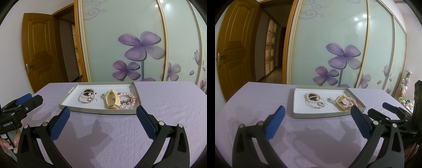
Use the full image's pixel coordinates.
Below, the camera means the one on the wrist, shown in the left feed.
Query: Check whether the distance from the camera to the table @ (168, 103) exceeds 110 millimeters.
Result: yes
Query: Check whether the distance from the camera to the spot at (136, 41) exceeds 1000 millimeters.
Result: no
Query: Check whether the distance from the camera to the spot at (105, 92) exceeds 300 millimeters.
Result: yes
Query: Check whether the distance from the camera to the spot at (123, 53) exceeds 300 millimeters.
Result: yes
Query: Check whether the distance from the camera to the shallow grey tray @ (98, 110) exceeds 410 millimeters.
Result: no
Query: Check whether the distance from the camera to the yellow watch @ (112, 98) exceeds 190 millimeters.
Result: yes
